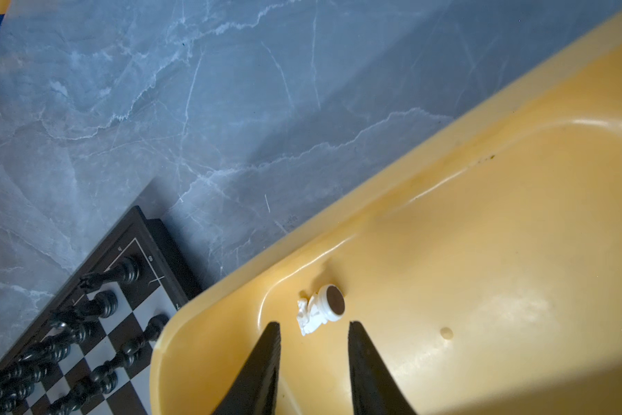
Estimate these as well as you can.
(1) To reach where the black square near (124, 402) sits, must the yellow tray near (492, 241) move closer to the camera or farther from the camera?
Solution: farther
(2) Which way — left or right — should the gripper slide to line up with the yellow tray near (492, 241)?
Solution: right
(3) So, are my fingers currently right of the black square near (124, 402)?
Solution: yes
